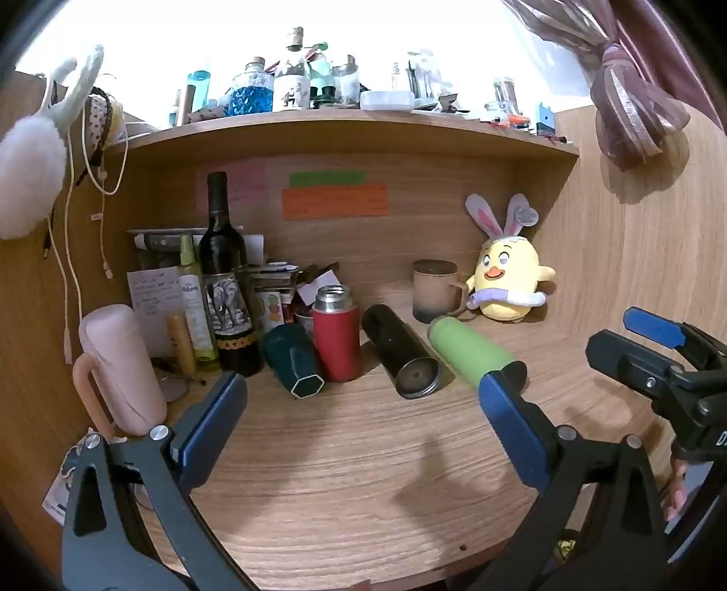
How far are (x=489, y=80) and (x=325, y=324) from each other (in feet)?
2.16

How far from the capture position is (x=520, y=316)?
500 mm

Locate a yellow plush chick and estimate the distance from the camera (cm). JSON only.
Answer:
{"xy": [509, 277], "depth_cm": 48.5}

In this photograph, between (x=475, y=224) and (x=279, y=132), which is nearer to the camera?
(x=279, y=132)

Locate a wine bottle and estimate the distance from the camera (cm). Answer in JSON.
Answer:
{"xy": [225, 277], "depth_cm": 33.2}

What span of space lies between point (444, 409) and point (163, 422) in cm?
36.1

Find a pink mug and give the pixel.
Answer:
[121,368]

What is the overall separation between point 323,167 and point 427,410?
17.90 inches

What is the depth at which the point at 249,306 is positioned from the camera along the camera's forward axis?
0.37 meters

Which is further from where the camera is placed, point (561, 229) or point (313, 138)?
point (561, 229)

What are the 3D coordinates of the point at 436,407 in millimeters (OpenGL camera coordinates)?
(91, -140, -317)

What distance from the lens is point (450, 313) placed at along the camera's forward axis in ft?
1.75

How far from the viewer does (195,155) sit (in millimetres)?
355

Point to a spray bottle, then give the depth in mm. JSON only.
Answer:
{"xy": [193, 300], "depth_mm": 357}

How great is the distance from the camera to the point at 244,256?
35.7cm

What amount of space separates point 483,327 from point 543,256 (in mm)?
211

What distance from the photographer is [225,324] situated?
13.71 inches

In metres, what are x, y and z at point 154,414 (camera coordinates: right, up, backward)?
(-0.249, -0.144, -0.242)

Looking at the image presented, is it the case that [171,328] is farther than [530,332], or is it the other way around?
[530,332]

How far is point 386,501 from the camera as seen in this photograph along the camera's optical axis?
19.4cm

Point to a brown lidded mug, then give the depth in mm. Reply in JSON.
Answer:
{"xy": [436, 291], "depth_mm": 521}

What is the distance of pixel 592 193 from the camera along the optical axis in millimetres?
347

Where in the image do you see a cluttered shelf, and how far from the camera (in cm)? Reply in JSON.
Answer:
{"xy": [346, 125], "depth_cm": 31.1}
